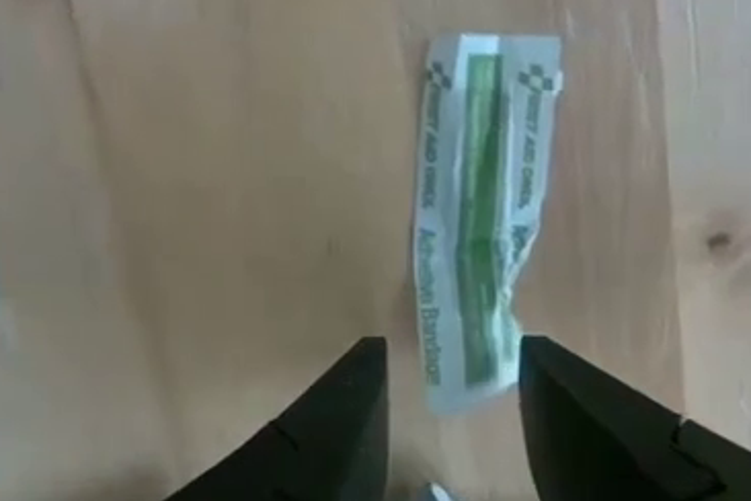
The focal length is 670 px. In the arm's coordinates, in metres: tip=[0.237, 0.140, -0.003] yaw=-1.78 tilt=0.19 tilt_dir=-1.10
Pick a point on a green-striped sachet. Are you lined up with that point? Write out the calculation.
Green-striped sachet: pixel (475, 218)
Where the gripper would land: (462, 356)
Error right in the picture ≈ 0.002 m
Error up in the picture ≈ 0.024 m
Picture right, in the arm's axes = (cos(yaw), sin(yaw)) = (cos(-1.78), sin(-1.78)) = (-0.208, -0.978)
Picture up, in the arm's axes = (-sin(yaw), cos(yaw)) = (0.978, -0.208)
Move = error right · picture right + error up · picture up = 0.002 · (-0.208, -0.978) + 0.024 · (0.978, -0.208) = (0.023, -0.007) m
Target = tip + move = (0.237, 0.140) + (0.023, -0.007) = (0.260, 0.133) m
Distance to move = √(0.023² + (-0.007)²) = 0.024 m
Lined up (within 0.02 m)? 0.024 ≥ 0.02, so no
